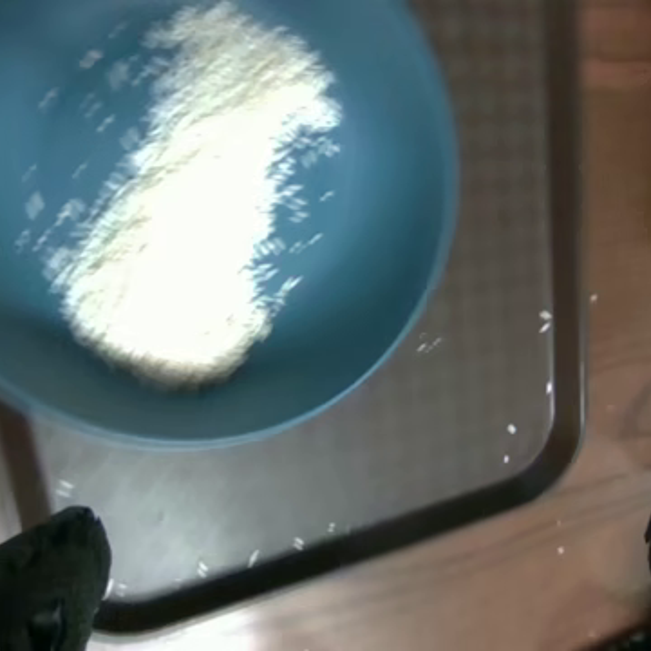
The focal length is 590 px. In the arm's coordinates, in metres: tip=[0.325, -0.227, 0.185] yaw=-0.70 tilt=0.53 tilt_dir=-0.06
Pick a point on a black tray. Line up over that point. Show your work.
Black tray: at (407, 463)
Going straight down, the gripper lands at: (194, 342)
Gap right in the image ≈ 0.113 m
Gap up in the image ≈ -0.078 m
Image right, in the arm's axes = (cos(yaw), sin(yaw)) = (cos(-0.70), sin(-0.70)) = (0.765, -0.644)
Image up, in the arm's axes = (-sin(yaw), cos(yaw)) = (0.644, 0.765)
Move = gap right × image right + gap up × image up = 0.113 × (0.765, -0.644) + (-0.078) × (0.644, 0.765) = (0.036, -0.132) m
Goal = tip + move = (0.325, -0.227) + (0.036, -0.132) = (0.361, -0.359) m
Distance to move = √(0.036² + (-0.132)²) = 0.137 m
Lined up before the move (within 0.02 m)? 0.137 ≥ 0.02, so no
